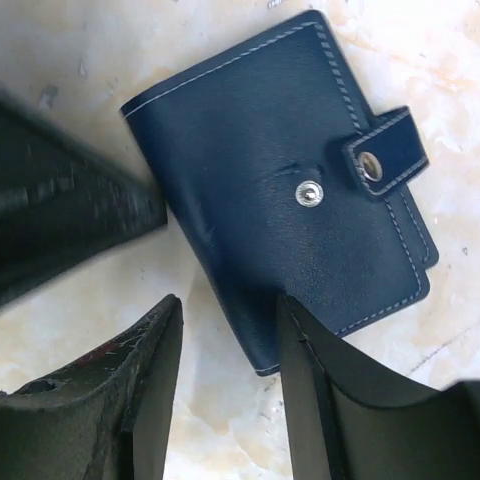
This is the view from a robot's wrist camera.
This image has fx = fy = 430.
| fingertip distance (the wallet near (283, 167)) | 4.9 centimetres |
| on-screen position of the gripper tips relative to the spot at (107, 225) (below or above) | below |
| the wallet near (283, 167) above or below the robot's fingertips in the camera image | above |
